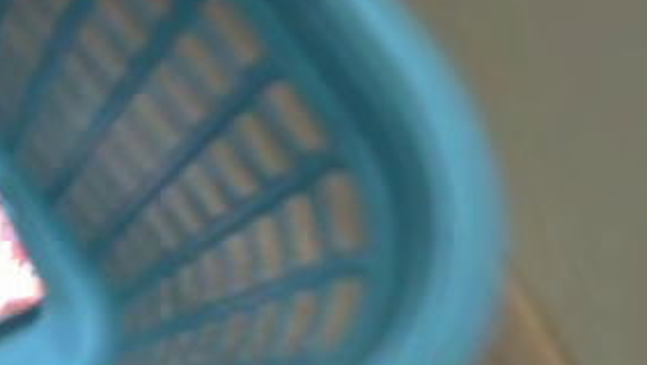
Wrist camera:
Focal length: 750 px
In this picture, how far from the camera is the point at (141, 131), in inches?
roughly 12.2 in
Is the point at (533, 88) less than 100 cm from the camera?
yes
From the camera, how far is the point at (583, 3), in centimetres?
roughly 45.5 cm
